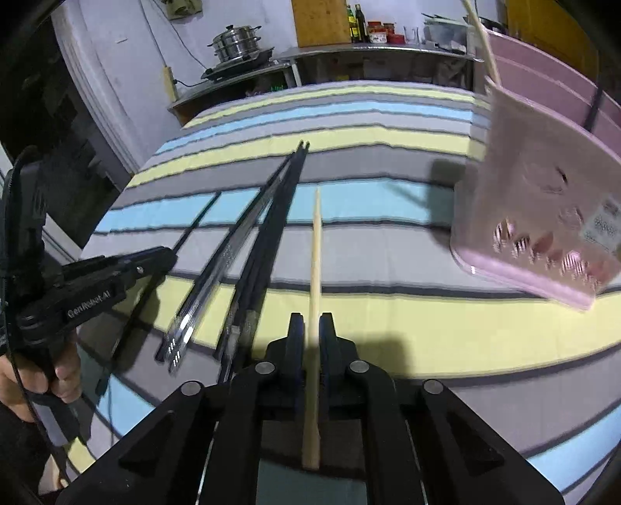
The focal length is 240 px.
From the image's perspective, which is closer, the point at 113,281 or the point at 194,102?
the point at 113,281

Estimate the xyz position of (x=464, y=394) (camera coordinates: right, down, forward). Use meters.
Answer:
(0.081, 0.069, 0.089)

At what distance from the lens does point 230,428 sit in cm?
4.6

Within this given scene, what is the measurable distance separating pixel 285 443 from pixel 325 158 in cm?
23.4

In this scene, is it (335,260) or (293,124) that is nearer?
(335,260)

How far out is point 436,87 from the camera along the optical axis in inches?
12.87

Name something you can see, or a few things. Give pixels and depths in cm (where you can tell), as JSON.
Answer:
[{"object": "wooden chopstick", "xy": [316, 248], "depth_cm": 16.1}, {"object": "pink utensil holder", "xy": [543, 194]}]

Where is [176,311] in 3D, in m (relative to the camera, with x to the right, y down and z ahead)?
(-0.100, 0.039, 0.159)

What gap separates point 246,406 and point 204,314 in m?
0.113

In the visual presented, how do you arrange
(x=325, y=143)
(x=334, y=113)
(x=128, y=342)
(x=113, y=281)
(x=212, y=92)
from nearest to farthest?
(x=113, y=281)
(x=128, y=342)
(x=325, y=143)
(x=334, y=113)
(x=212, y=92)

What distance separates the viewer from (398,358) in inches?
4.38

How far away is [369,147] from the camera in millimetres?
219

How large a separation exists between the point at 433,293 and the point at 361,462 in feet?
0.334

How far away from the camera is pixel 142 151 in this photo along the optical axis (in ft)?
3.093

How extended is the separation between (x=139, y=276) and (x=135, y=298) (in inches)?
2.09

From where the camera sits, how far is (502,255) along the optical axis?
0.109m

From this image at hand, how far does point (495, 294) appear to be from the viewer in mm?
114

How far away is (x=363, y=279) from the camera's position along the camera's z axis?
14.1cm
